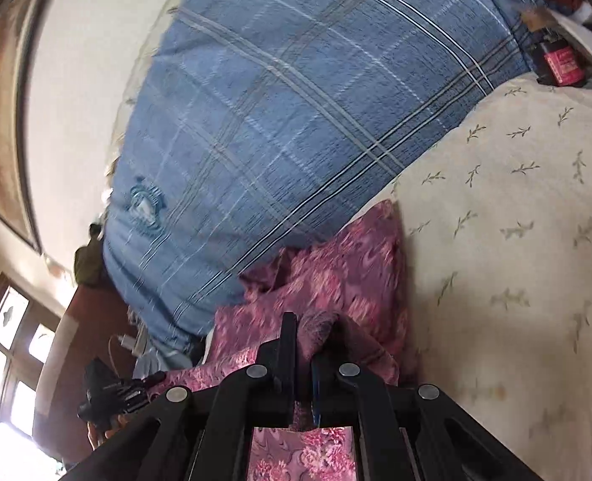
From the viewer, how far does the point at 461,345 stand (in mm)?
126

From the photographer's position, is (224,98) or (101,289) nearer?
(224,98)

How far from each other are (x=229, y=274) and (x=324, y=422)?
42.9cm

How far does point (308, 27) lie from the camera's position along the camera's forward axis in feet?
0.72

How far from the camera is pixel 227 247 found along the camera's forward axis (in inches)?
17.35

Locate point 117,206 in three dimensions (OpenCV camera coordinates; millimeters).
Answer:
(-434, -87, 523)

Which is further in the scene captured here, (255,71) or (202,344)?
(202,344)

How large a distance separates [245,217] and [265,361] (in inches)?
12.56

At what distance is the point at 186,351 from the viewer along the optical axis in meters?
0.66

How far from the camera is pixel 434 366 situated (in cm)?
13.5

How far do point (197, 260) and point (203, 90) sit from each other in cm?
31.8

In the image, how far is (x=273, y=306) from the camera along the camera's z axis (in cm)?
34.9

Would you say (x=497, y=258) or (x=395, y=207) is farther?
(x=395, y=207)

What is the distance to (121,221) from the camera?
0.54 m

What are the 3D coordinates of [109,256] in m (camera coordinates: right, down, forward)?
(-0.576, 0.042, 0.655)

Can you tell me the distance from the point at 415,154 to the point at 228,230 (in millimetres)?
301

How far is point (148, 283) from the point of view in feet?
2.05
